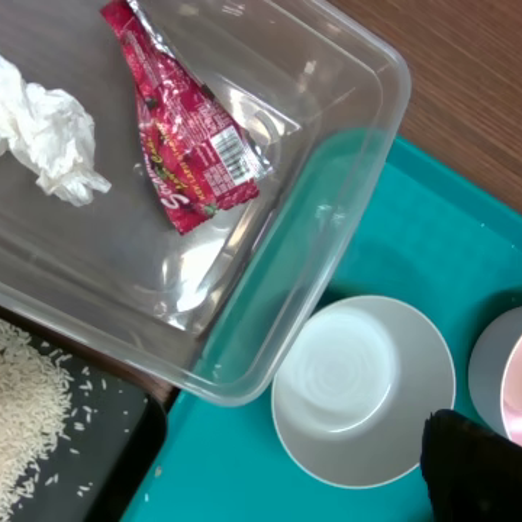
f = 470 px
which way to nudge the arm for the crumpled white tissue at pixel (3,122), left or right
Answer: left
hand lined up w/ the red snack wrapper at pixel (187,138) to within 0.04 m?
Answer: yes
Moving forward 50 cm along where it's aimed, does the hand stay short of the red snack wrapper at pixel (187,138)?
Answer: no
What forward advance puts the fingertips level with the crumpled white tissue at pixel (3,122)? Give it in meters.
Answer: 0.177
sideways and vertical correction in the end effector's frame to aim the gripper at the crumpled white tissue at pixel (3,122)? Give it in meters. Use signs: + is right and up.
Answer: [-0.100, 0.031]
